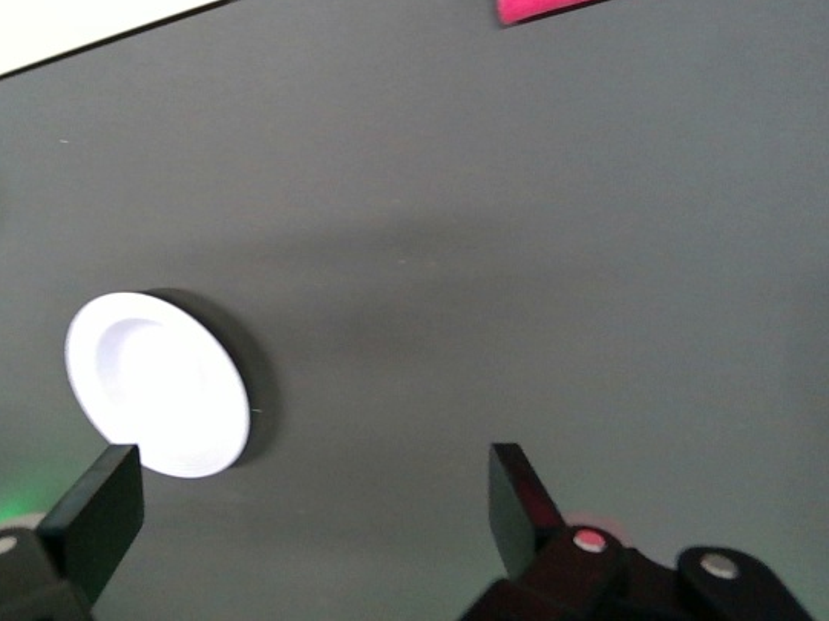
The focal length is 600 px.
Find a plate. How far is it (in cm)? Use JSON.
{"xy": [157, 382], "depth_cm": 64.3}
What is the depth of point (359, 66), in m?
0.462
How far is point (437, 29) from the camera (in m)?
0.433
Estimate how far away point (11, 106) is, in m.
0.589
